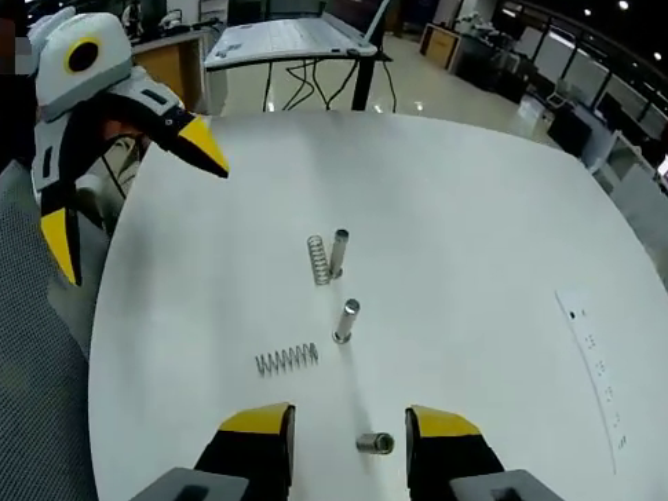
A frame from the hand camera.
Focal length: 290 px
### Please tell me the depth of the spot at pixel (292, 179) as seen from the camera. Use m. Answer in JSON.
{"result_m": 0.384}

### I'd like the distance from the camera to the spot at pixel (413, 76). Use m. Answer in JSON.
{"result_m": 3.309}

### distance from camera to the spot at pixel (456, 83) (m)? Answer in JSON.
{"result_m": 3.575}

